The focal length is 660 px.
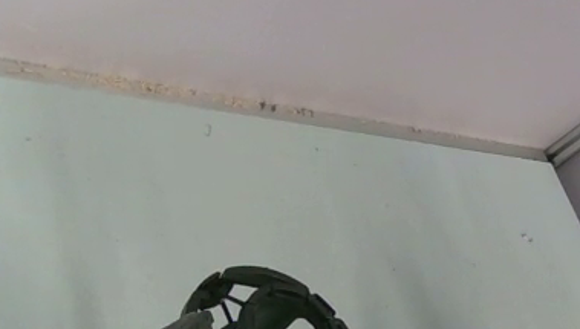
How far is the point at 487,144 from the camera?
89.1cm

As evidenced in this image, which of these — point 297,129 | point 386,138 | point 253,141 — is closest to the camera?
point 253,141

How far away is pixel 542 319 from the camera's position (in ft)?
2.378

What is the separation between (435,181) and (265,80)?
9.35 inches

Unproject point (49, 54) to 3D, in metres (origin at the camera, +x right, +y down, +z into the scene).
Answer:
(-0.186, -0.085, 0.578)

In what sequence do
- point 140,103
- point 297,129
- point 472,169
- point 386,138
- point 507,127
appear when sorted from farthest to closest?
point 507,127 → point 472,169 → point 386,138 → point 297,129 → point 140,103

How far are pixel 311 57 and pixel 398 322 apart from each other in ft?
0.879

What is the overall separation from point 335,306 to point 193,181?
0.536 feet

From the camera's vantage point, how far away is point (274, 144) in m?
0.661

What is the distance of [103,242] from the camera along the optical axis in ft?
1.667

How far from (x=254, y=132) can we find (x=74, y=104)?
16.3 centimetres

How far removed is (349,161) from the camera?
704 millimetres

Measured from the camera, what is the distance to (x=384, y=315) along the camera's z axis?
1.981 feet

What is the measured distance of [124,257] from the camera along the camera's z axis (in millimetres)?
508

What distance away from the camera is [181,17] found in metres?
0.576

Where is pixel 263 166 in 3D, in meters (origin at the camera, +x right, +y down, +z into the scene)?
(-0.022, 0.002, 0.636)

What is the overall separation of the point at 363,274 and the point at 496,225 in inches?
9.78

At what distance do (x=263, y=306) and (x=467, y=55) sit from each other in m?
0.495

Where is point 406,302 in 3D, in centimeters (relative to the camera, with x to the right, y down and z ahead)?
(11.3, 13.4, 62.9)

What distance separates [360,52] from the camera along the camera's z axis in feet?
2.200

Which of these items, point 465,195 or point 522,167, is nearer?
point 465,195

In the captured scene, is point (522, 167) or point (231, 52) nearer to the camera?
point (231, 52)

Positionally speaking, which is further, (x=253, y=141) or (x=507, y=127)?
(x=507, y=127)
